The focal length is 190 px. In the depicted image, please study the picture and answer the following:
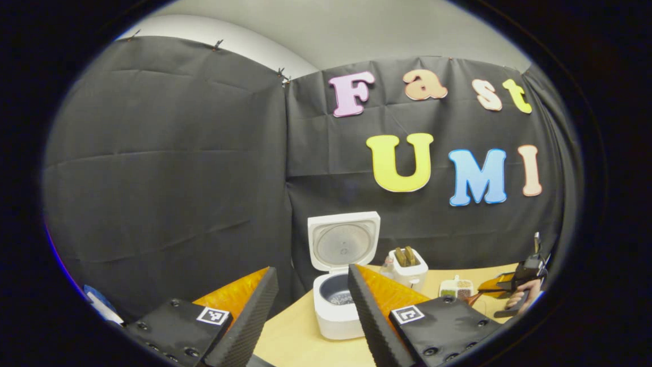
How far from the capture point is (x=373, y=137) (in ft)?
3.22

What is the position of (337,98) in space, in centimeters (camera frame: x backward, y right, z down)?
(-108.6, 8.6, -64.3)

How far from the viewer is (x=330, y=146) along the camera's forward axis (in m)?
1.10

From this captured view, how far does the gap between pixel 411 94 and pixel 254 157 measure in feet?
3.35

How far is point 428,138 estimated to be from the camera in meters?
0.84

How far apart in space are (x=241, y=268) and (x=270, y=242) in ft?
0.86

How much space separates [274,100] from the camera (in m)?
1.15

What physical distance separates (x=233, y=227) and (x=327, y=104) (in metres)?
1.03

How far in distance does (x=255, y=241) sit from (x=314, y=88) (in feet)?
4.05

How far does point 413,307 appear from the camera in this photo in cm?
6.7

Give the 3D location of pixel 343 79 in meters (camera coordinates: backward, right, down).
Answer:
(-1.055, 0.137, -0.816)

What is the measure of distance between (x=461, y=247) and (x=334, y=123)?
1162 mm

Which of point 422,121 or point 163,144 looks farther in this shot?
point 422,121

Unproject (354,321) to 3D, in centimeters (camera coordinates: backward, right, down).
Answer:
(-35.4, 8.7, 42.6)

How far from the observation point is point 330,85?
3.628ft

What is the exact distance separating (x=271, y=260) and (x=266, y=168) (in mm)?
652

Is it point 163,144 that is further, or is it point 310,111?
point 310,111

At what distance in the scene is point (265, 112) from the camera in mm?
1065

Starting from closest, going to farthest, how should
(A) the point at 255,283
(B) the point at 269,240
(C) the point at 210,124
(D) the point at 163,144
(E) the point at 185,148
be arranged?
(A) the point at 255,283
(D) the point at 163,144
(E) the point at 185,148
(C) the point at 210,124
(B) the point at 269,240

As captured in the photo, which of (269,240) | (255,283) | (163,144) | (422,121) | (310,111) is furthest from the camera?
(310,111)

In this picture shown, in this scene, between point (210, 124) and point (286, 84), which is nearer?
point (210, 124)

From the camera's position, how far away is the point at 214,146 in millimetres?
729

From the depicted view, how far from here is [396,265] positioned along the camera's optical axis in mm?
653
